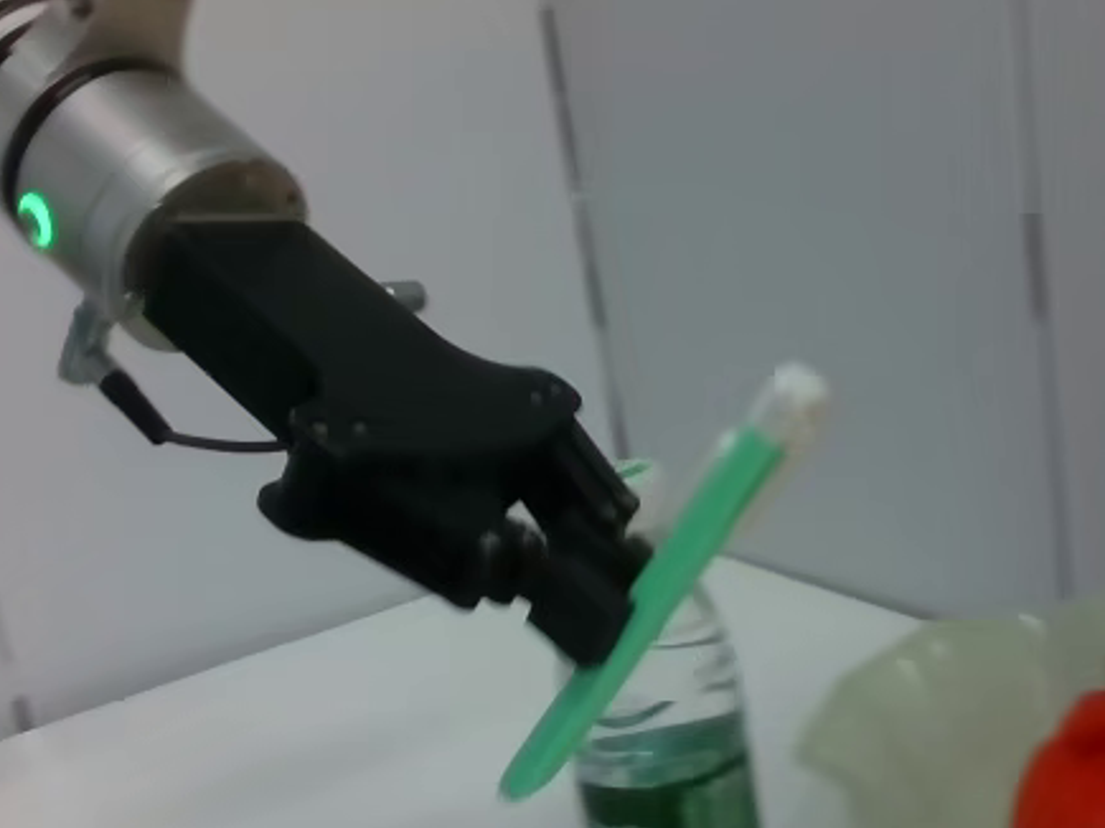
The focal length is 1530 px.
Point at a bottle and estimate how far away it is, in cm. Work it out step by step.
Pixel: (666, 765)
Edges: (583, 811), (754, 787)
Span in pixels = √((754 - 583)² + (811 - 787)²) = 173 px
Real span ≈ 5.7 cm
Distance = focal length · real span / span in pixels = 1530 · 5.7 / 173 = 50.4 cm
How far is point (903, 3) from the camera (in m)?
0.70
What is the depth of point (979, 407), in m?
0.73
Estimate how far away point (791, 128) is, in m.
0.80
